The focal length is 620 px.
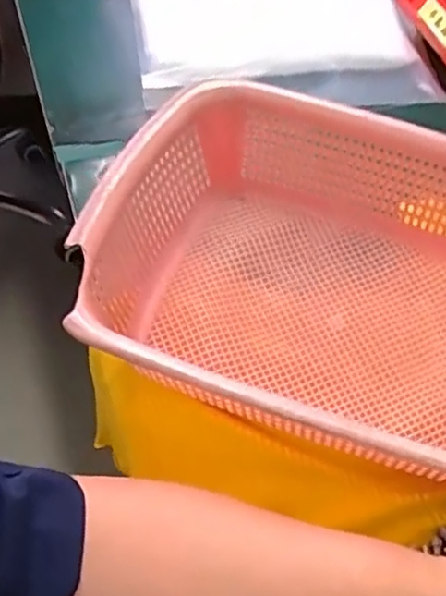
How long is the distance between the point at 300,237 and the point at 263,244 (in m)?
0.027

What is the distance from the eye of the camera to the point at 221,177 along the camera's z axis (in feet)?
1.527

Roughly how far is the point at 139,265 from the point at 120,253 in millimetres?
27

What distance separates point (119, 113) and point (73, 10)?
6.18 inches

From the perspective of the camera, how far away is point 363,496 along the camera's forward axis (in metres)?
0.346

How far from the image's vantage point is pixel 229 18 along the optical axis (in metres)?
0.692

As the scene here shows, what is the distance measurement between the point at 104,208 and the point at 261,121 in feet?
0.435

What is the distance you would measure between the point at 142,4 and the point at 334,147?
31.8cm

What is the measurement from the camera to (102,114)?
55.2 cm

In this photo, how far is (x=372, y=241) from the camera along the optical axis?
444 millimetres

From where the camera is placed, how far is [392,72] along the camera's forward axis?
58.3cm

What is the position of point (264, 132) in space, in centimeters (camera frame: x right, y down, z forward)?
(3.0, -10.9, 44.6)

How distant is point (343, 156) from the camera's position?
1.437 feet

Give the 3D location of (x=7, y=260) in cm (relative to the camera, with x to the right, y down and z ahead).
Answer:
(-48.6, -7.4, 149.9)

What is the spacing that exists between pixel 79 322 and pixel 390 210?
0.239 metres

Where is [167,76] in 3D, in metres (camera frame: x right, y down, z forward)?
(-0.042, -0.174, 0.545)

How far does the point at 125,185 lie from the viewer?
38.5 centimetres

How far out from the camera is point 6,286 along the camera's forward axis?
5.003 feet
